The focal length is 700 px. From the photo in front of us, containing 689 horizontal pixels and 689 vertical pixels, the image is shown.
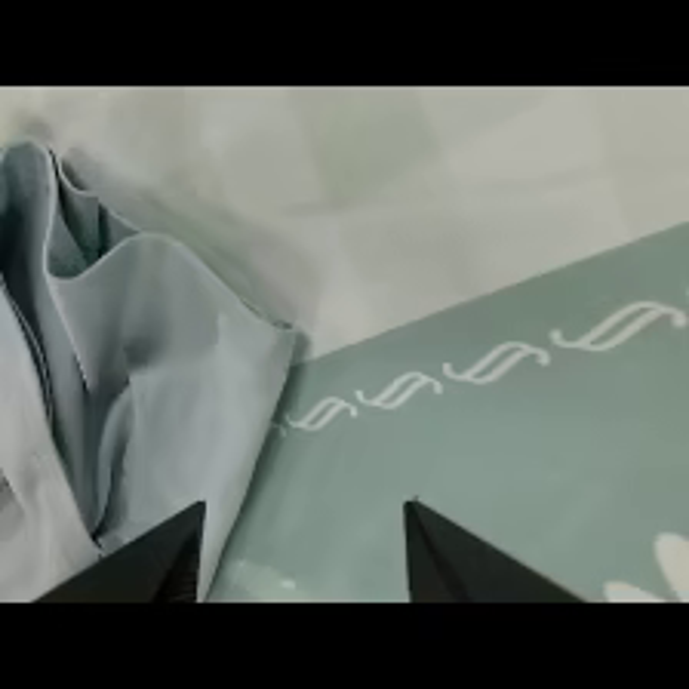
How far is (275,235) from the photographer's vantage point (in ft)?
0.759

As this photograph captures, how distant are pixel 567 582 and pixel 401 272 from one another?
10.1cm

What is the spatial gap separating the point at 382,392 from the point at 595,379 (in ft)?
0.215

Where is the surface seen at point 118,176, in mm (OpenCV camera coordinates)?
(-69, -79, 269)

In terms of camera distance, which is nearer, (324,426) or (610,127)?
(610,127)

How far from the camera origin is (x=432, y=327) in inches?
8.09

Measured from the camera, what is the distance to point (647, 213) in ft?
0.532

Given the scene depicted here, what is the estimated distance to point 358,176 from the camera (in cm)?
20.5

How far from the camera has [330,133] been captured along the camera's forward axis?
20.7cm

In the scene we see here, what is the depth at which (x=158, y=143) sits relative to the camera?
25.1 centimetres

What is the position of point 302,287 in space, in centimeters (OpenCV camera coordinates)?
(0.1, -3.2, 23.1)

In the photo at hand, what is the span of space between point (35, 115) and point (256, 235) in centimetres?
12.0

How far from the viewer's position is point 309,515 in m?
0.264

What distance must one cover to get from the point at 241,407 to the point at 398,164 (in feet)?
0.361

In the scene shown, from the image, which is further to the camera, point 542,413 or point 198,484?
point 198,484

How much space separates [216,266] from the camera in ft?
0.827

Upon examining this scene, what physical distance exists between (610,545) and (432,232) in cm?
9.8

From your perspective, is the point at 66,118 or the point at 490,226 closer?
the point at 490,226

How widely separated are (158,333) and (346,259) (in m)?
0.095

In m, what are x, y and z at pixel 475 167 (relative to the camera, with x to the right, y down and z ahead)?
(0.046, -0.056, 0.184)

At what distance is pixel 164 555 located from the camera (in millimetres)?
155
